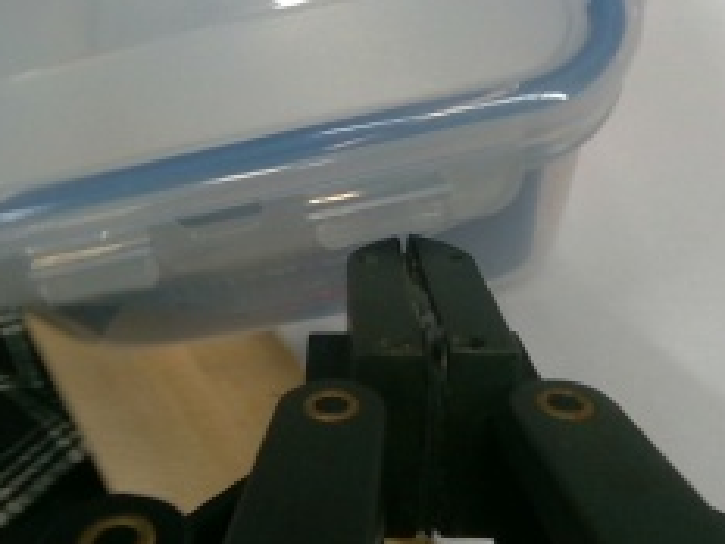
Please tell me the depth of pixel (601, 479) as seen from the camera. (in millimeters)
Answer: 61 millimetres
How far from the camera would you say pixel (654, 42) is in millimeters?
Answer: 173 millimetres
What is the distance between the camera and pixel (364, 339) in millimeters?
Answer: 84 millimetres
depth of pixel (245, 417)
(in millimeters)
Answer: 158 millimetres
distance camera pixel (201, 379)
(in millimeters)
Answer: 164 millimetres
Where along the depth axis is pixel (576, 301), counting from the camera in millimeters?
Answer: 149 millimetres
